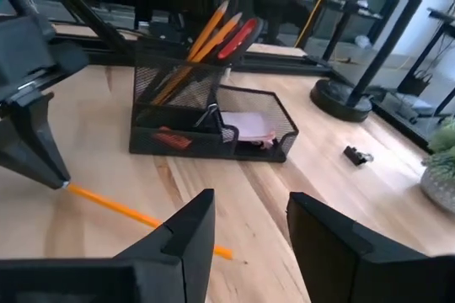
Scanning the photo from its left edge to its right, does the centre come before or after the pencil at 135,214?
after

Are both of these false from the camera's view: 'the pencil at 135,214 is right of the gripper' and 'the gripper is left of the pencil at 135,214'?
yes

